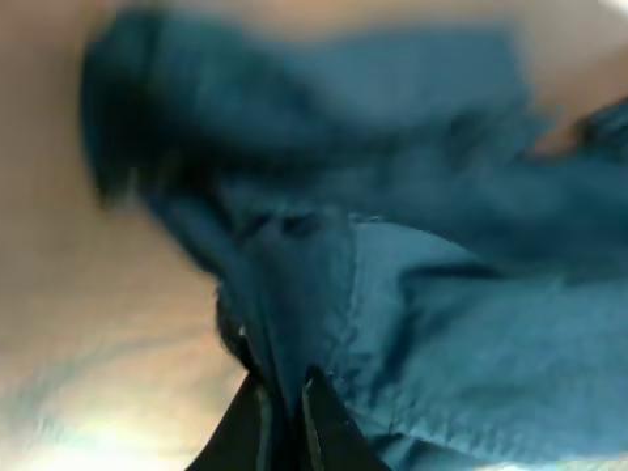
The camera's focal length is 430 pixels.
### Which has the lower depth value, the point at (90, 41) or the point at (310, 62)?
The point at (90, 41)

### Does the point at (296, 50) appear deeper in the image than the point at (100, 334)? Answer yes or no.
Yes

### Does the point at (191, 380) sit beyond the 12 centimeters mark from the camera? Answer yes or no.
Yes

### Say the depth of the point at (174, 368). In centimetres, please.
Roughly 26.4 centimeters

